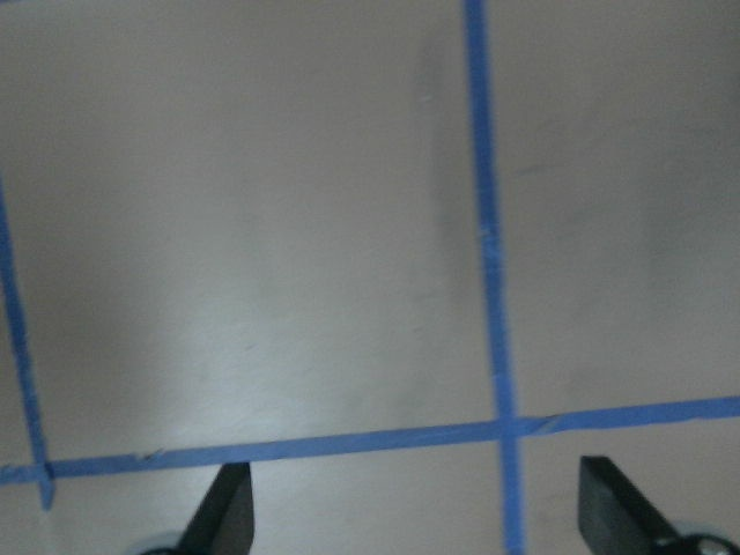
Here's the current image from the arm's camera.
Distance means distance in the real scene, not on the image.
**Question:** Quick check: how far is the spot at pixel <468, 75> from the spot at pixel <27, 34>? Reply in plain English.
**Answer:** Between the spot at pixel <468, 75> and the spot at pixel <27, 34>, the distance is 222 mm.

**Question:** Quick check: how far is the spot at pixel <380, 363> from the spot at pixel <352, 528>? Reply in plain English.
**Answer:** Between the spot at pixel <380, 363> and the spot at pixel <352, 528>, the distance is 92 mm.

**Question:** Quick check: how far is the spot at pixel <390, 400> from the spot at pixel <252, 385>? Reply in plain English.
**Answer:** Between the spot at pixel <390, 400> and the spot at pixel <252, 385>, the distance is 72 mm.

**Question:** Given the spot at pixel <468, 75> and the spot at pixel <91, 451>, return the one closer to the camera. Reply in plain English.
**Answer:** Looking at the spot at pixel <468, 75> and the spot at pixel <91, 451>, the camera sits closer to the spot at pixel <468, 75>.

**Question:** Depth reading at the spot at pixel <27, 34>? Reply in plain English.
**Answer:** The photo places the spot at pixel <27, 34> at a depth of 268 mm.

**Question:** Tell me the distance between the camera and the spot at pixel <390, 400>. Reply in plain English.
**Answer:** The spot at pixel <390, 400> sits 274 mm from the camera.

